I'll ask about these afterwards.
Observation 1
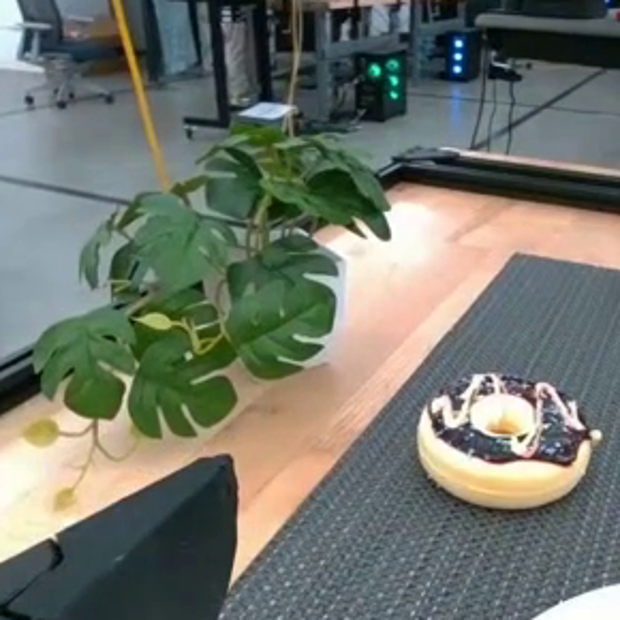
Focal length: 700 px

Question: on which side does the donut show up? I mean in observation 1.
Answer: right

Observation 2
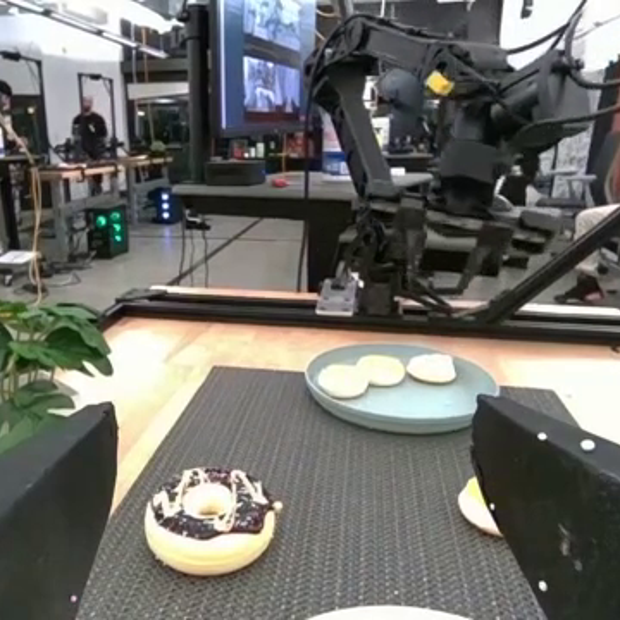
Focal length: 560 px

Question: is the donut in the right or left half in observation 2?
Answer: left

